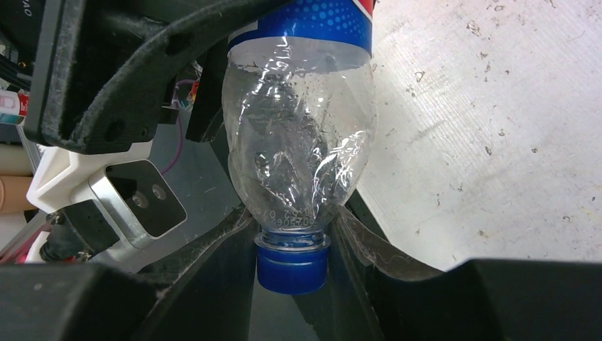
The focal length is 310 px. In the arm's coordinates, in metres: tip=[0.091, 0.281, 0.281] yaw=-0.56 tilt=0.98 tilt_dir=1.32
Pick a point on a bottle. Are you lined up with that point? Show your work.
Bottle: pixel (299, 109)
Spot straight below the gripper: (382, 192)
Offset right in the image: about 0.023 m, ignoring height (the point only appears left of the landing spot because of the viewpoint)
Offset up in the image: about 0.036 m
Image right, in the arm's axes = (cos(yaw), sin(yaw)) = (cos(-0.56), sin(-0.56)) = (0.847, -0.531)
Image up, in the arm's axes = (-sin(yaw), cos(yaw)) = (0.531, 0.847)
Move = offset right * image right + offset up * image up = 0.023 * (0.847, -0.531) + 0.036 * (0.531, 0.847) = (0.039, 0.018) m
Goal = tip + move = (0.091, 0.281) + (0.039, 0.018) = (0.130, 0.299) m
Distance to move = sqrt(0.039^2 + 0.018^2) = 0.043 m
Lined up (within 0.02 m)? 0.043 >= 0.02, so no
